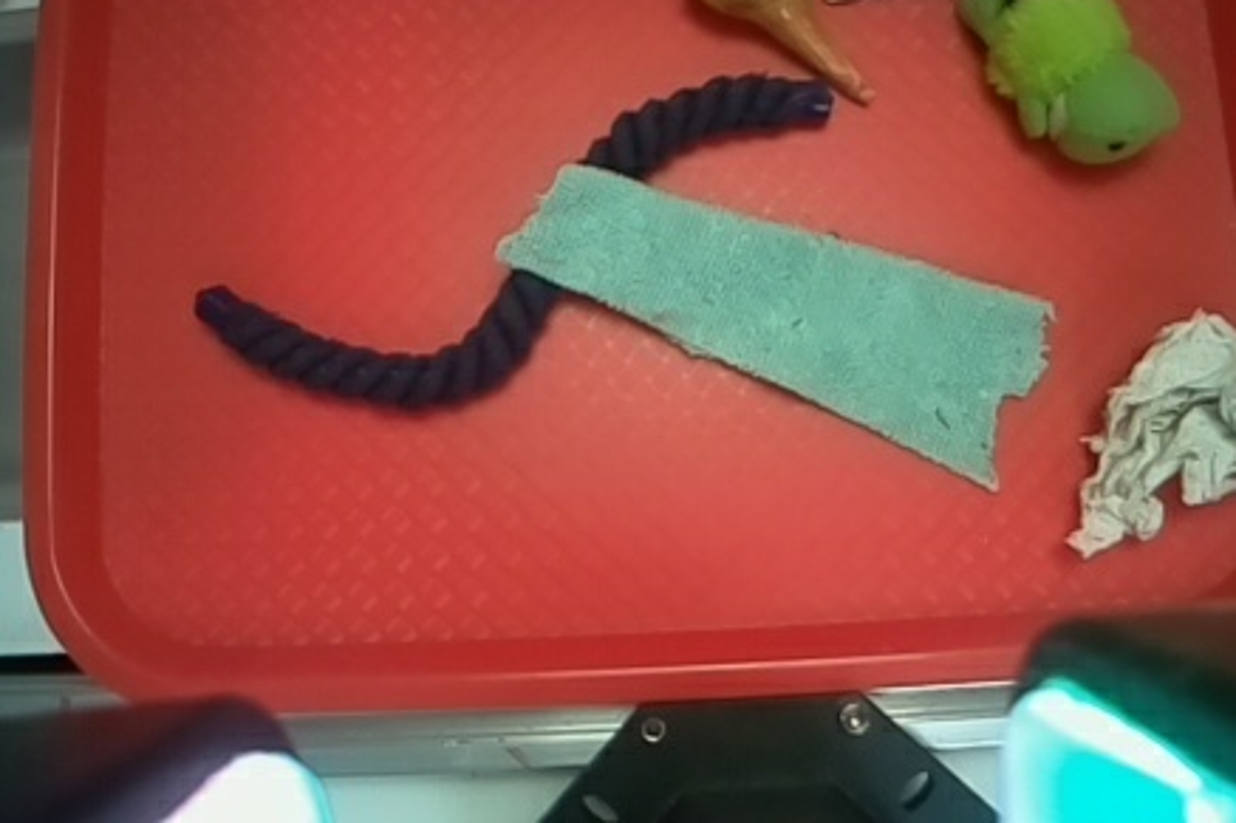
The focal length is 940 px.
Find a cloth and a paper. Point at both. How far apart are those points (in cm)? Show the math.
Cloth: at (796, 309), depth ≈ 29.0 cm
Paper: at (1197, 428), depth ≈ 27.1 cm
Difference across the image ≈ 12.3 cm
Depth difference = 29.0 - 27.1 = 1.9 cm
Straight-line distance = √(difference across the image² + depth difference²) = √(12.3² + 1.9²) = 12.4 cm
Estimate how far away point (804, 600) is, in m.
0.287
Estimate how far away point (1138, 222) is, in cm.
30.0
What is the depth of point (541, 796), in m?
0.286
